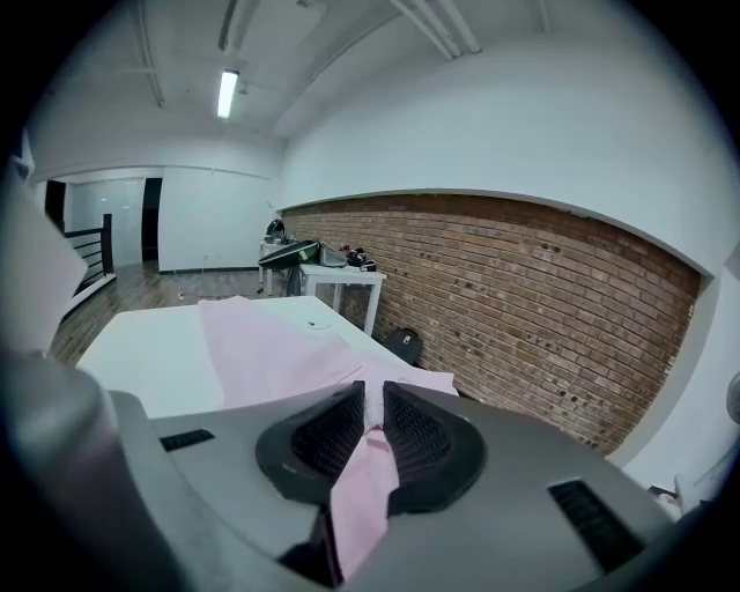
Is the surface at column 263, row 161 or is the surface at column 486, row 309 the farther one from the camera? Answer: The surface at column 263, row 161
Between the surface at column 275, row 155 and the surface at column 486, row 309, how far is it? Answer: About 461 centimeters
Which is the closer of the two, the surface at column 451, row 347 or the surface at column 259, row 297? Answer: The surface at column 451, row 347
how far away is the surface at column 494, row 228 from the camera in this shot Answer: About 90 centimeters
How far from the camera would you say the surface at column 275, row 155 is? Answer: About 282 centimeters
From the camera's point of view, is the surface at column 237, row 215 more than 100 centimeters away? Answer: Yes
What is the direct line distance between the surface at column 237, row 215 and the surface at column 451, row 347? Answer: About 434 centimeters
